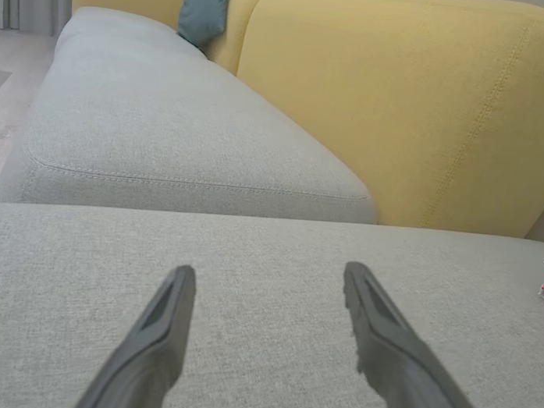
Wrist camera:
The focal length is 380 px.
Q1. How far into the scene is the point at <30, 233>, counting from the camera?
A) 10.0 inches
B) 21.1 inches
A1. A

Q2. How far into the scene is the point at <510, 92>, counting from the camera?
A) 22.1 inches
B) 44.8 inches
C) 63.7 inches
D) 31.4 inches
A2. A

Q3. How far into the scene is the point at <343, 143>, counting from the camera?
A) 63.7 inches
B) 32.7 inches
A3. B

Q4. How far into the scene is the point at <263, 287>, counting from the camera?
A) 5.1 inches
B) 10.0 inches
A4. B

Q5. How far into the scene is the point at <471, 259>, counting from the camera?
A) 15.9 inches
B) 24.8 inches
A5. A

